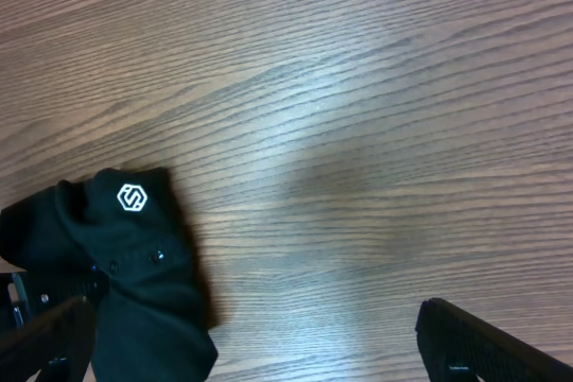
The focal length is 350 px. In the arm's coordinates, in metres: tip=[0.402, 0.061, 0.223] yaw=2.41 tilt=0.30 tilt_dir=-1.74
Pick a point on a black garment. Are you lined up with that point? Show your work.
Black garment: at (75, 227)
Where the gripper would land: (297, 183)
Gap right in the image ~ -0.191 m
Gap up in the image ~ -0.037 m
Image right, in the arm's axes = (cos(yaw), sin(yaw)) = (cos(2.41), sin(2.41)) = (-0.744, 0.668)
Image up, in the arm's axes = (-sin(yaw), cos(yaw)) = (-0.668, -0.744)
Move = gap right * image right + gap up * image up = -0.191 * (-0.744, 0.668) + (-0.037) * (-0.668, -0.744) = (0.167, -0.100) m
Goal = tip + move = (0.402, 0.061) + (0.167, -0.100) = (0.569, -0.039) m
Length of the move = sqrt(0.167**2 + (-0.100)**2) = 0.195 m
Lined up (within 0.02 m)? 0.195 >= 0.02, so no
